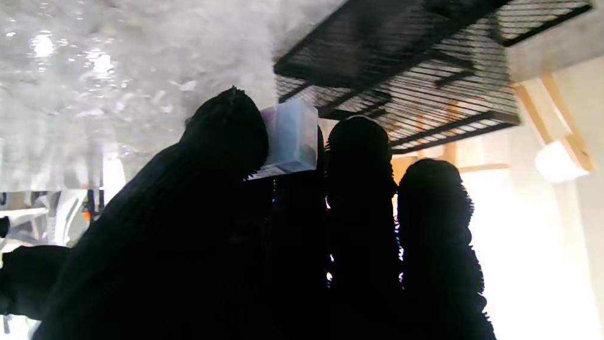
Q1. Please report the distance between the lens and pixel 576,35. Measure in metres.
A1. 0.32

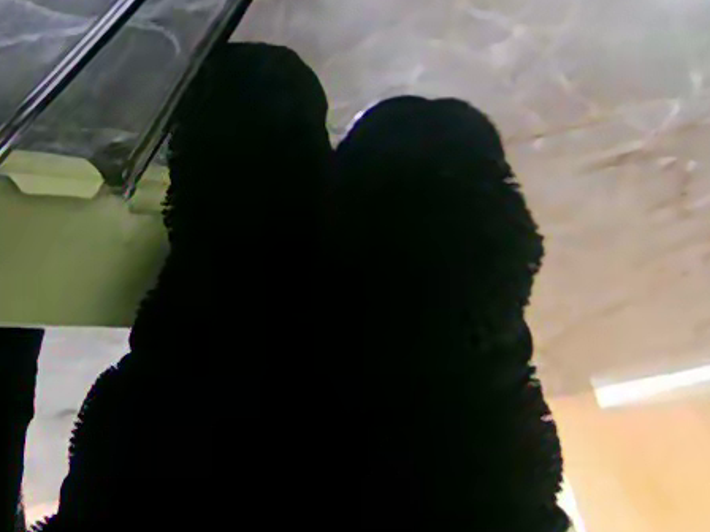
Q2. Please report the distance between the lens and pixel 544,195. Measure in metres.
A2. 0.19

